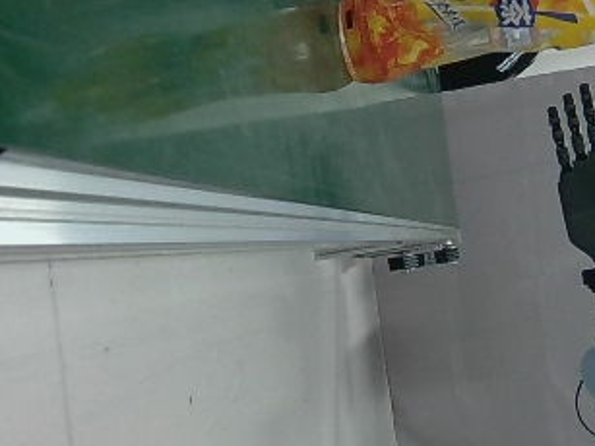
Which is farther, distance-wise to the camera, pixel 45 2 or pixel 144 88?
pixel 144 88

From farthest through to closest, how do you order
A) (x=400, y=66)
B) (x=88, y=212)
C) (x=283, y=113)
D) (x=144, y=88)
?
(x=400, y=66) > (x=283, y=113) > (x=144, y=88) > (x=88, y=212)

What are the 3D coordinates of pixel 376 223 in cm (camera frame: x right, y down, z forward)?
(6.0, 0.1, 66.7)

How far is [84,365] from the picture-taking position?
0.62m

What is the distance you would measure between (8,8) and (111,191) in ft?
0.18

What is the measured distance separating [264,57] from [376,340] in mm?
1304

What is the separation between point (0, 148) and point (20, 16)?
35 mm

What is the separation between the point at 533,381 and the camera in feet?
5.38

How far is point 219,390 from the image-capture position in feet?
2.80

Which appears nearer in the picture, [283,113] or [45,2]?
[45,2]

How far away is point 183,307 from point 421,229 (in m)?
0.28

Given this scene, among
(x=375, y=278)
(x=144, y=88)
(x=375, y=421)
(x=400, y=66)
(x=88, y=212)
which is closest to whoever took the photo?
(x=88, y=212)

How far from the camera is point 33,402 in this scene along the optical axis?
55.4 cm

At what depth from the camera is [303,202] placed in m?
0.45

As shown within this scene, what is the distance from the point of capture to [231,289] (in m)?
0.93

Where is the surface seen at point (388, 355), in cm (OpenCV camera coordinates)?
(17.5, 25.4, 171.2)

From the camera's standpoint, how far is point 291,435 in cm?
105.1

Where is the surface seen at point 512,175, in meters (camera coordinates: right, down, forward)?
(0.401, -0.088, 1.652)

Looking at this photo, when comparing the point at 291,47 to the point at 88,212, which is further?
the point at 291,47

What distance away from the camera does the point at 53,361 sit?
0.58 metres

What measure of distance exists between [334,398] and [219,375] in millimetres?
456

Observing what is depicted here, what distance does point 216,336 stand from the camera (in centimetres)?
86.7

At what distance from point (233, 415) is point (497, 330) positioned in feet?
2.93
